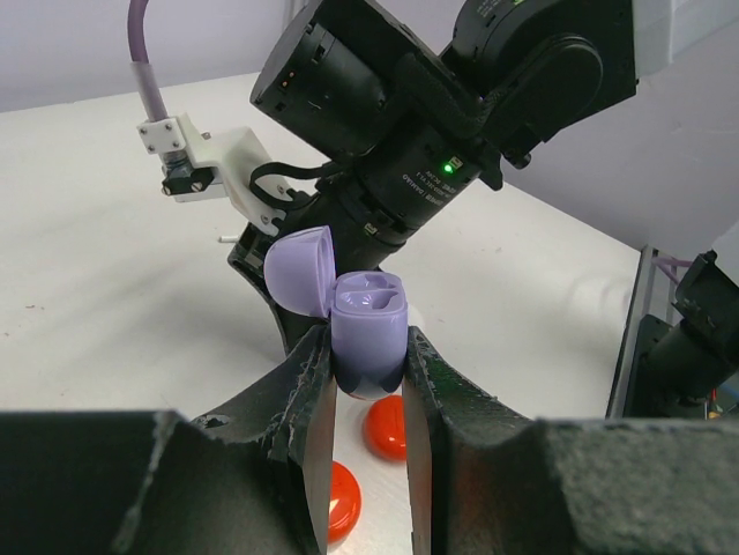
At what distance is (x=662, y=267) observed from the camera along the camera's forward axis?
65.1cm

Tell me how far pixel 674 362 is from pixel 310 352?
17.36 inches

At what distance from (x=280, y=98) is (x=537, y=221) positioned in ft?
1.758

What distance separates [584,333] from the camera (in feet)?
1.595

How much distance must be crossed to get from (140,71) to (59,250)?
0.232m

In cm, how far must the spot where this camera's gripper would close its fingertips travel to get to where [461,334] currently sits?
29.8

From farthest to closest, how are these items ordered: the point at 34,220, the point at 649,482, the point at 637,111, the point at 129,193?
the point at 637,111 > the point at 129,193 > the point at 34,220 > the point at 649,482

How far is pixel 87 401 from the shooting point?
29.1 cm

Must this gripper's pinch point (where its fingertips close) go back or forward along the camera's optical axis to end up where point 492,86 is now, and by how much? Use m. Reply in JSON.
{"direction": "forward", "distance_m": 0.052}

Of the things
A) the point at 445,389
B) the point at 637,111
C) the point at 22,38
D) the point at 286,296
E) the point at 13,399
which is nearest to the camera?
the point at 445,389

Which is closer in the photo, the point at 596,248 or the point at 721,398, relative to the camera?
the point at 721,398

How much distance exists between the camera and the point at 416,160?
22.7 cm

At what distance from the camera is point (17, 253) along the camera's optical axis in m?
0.365

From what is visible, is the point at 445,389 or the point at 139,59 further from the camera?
the point at 139,59

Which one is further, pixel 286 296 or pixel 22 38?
pixel 22 38

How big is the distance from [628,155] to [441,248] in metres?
0.352

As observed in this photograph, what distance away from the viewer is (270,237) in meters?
0.262

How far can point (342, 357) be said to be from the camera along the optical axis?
116mm

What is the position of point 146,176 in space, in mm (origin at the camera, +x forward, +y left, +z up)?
(488, 243, 115)

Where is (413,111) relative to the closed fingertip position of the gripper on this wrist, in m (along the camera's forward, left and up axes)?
(0.070, -0.021, 0.101)

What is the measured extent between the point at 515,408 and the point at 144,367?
0.294 meters

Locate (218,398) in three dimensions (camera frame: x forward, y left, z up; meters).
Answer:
(0.318, 0.106, -0.082)

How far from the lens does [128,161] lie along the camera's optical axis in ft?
1.646

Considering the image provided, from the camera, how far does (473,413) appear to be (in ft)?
0.258

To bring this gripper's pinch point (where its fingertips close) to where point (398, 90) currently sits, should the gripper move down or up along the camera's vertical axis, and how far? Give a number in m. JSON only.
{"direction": "up", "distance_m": 0.106}

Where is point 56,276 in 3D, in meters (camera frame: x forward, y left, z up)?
(0.358, 0.251, 0.004)

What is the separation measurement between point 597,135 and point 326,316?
2.261 ft
